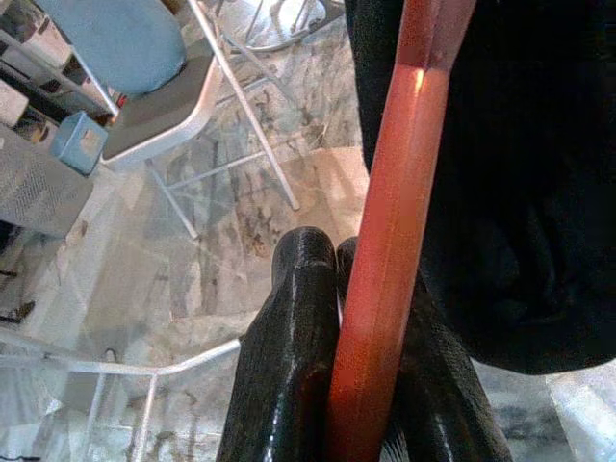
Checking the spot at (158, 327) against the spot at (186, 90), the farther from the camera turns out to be the spot at (158, 327).
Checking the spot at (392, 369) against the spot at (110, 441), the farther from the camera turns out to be the spot at (110, 441).
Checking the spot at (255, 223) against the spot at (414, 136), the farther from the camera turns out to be the spot at (255, 223).
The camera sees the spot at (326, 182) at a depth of 1.086m.
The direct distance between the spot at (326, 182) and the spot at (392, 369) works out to 1.040m.
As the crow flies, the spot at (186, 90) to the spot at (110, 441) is 0.964m.
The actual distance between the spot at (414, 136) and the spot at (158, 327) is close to 1.243m.
